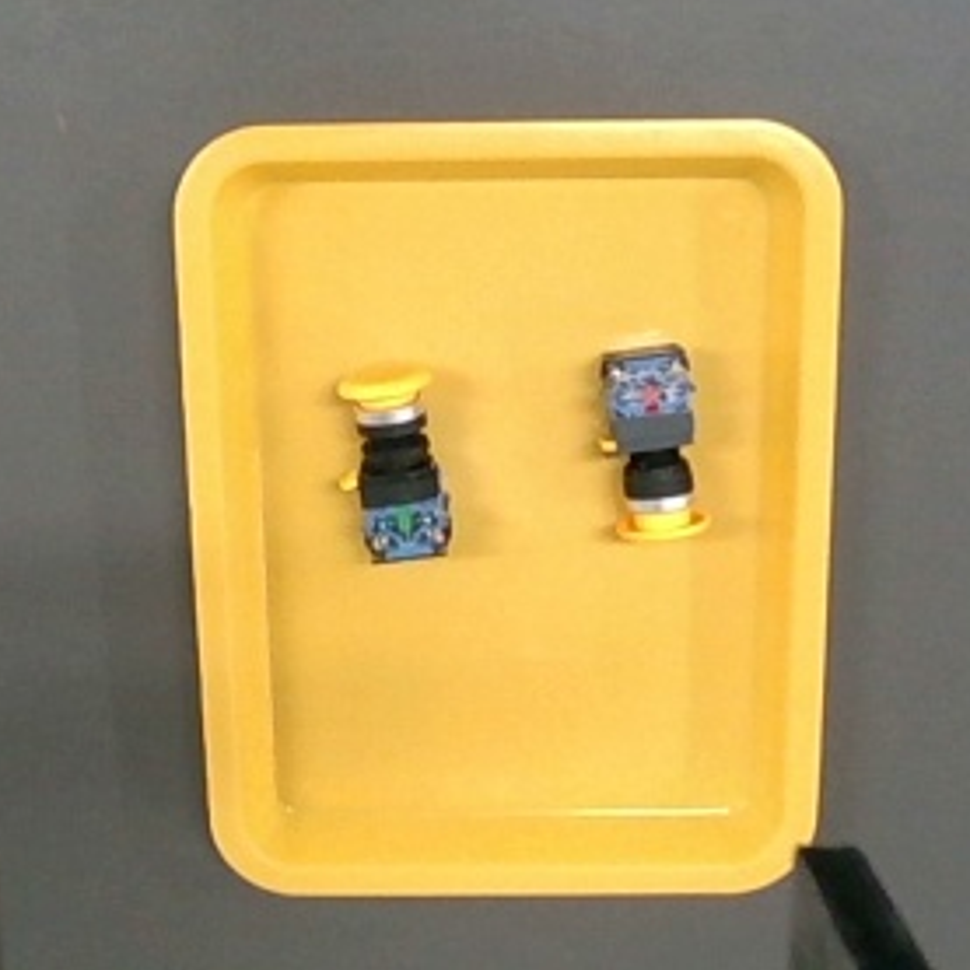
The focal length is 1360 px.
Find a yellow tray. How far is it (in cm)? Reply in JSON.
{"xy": [555, 709], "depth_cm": 61.2}
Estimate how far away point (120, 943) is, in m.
0.64
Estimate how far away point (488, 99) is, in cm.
55.9
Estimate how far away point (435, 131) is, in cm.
53.9
